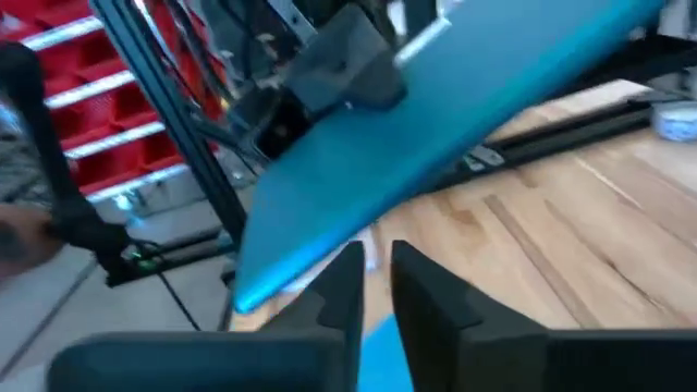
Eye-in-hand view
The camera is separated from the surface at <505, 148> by 0.629 m.
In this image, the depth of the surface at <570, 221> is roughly 0.457 m.
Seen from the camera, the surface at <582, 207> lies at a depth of 0.474 m.
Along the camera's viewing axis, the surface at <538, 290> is 0.386 m out.
